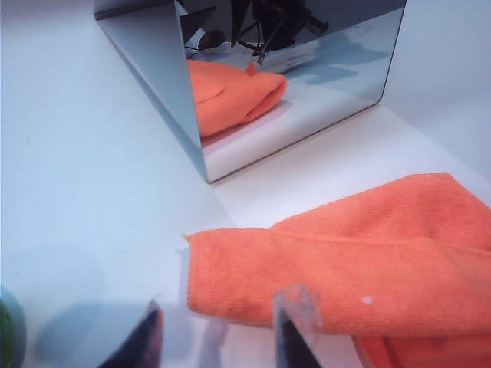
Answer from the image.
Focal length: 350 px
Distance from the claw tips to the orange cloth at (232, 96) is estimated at 0.162 meters.
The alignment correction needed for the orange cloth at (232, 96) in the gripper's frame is 0.005 meters left and 0.020 meters up.
